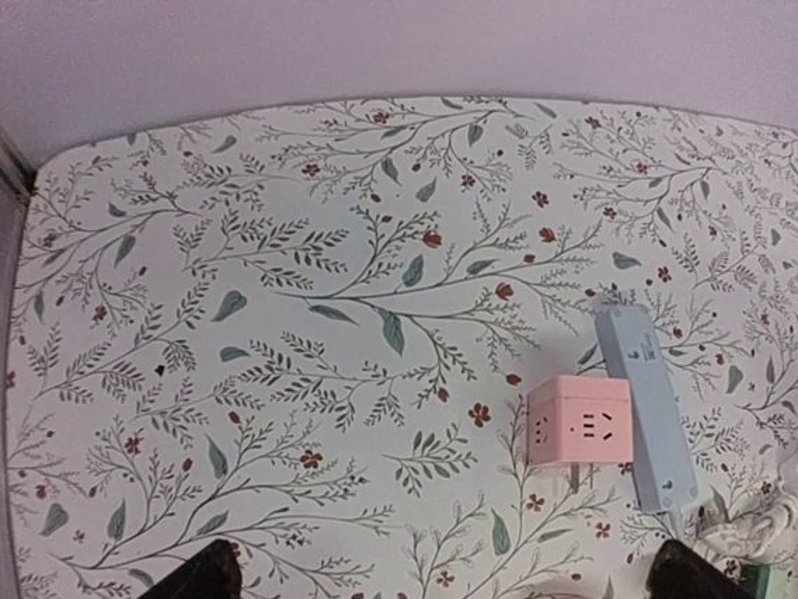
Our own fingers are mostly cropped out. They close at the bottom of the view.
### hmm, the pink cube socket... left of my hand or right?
right

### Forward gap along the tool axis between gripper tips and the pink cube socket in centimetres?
19.2

